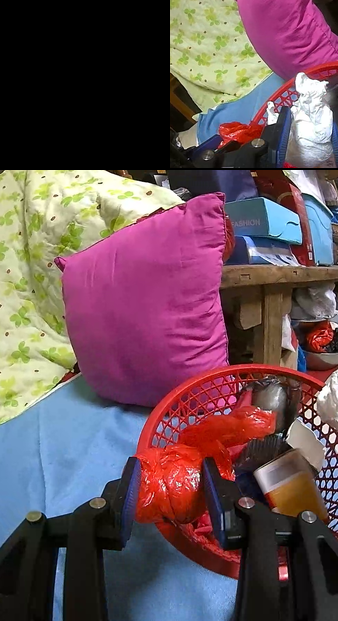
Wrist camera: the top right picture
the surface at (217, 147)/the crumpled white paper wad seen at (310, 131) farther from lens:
The surface at (217, 147)
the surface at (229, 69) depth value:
115 centimeters
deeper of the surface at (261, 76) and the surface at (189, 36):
The surface at (189, 36)
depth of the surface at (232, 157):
8 centimeters
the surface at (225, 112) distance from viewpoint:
95 centimeters
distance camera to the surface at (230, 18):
110 centimeters
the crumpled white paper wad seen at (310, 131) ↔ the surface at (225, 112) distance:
87 centimeters
